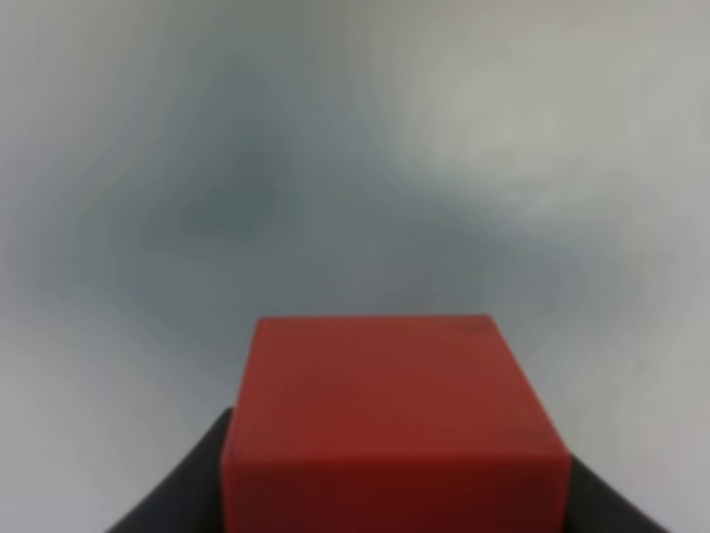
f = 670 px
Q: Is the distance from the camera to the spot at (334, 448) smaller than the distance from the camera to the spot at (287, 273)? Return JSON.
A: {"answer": true}
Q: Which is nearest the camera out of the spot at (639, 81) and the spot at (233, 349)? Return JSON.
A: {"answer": "spot at (639, 81)"}
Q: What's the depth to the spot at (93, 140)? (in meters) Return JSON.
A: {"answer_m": 0.166}
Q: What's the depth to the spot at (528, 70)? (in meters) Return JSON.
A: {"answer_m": 0.156}
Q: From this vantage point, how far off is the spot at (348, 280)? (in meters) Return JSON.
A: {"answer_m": 0.173}
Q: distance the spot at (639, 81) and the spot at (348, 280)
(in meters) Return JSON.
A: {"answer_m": 0.083}
